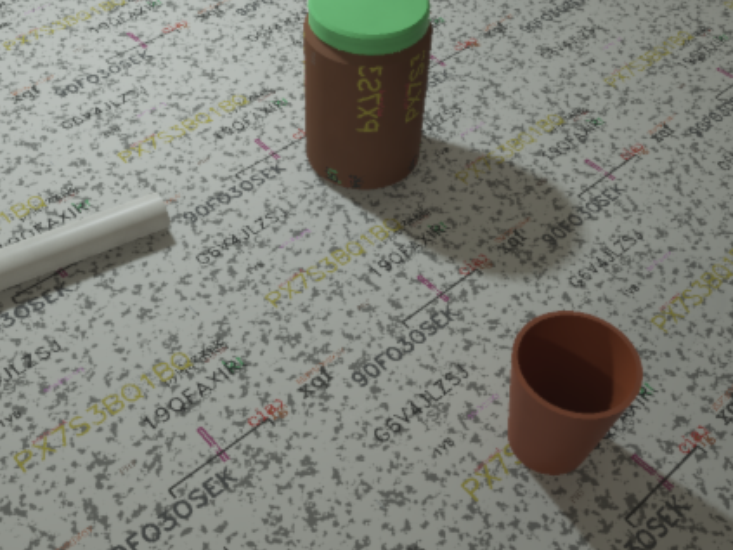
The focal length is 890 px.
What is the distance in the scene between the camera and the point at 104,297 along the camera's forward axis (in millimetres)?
563

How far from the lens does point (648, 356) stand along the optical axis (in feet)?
1.80

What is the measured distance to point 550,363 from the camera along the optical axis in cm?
49.5

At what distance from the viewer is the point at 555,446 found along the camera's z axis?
46.1 cm

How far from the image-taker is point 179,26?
2.472 ft

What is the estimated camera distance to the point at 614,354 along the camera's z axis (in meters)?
0.47

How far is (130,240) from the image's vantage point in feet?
1.92

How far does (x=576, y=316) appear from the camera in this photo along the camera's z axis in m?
0.47
